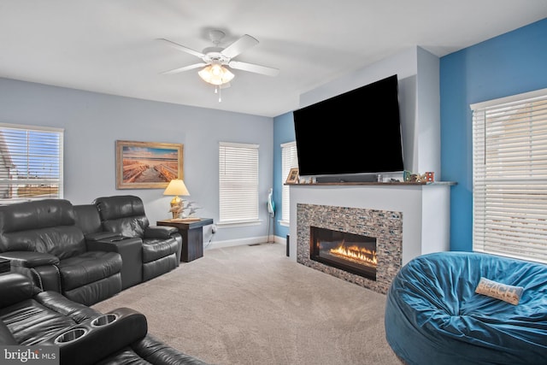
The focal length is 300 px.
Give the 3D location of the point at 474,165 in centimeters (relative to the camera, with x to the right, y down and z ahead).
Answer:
(209, -18, 316)

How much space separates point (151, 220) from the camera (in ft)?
17.5

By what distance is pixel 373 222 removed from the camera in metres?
3.66

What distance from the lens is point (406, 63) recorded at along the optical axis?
11.0 feet

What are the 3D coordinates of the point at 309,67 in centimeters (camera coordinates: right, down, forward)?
(46, -145, 386)

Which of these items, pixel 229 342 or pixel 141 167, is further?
pixel 141 167

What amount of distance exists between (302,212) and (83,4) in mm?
3639

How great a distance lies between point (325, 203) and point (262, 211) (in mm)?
2420

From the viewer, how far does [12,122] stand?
13.7ft

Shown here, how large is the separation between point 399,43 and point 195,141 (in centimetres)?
385

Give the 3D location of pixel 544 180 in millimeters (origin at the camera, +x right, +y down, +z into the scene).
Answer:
(2414, -15, 2703)

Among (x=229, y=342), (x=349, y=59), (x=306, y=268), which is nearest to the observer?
(x=229, y=342)

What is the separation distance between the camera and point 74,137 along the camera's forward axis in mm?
4637

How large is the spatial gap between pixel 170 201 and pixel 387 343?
426cm

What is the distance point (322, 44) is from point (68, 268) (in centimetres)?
342

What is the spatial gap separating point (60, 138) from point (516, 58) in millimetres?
5746

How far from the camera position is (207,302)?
10.7 ft

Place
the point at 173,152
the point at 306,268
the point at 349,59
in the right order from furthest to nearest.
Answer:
the point at 173,152
the point at 306,268
the point at 349,59

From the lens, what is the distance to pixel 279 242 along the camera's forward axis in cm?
639

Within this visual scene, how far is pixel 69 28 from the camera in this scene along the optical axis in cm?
285

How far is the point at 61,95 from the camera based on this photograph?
4.54 m

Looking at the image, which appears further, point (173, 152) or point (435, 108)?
point (173, 152)

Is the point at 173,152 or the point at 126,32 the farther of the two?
the point at 173,152
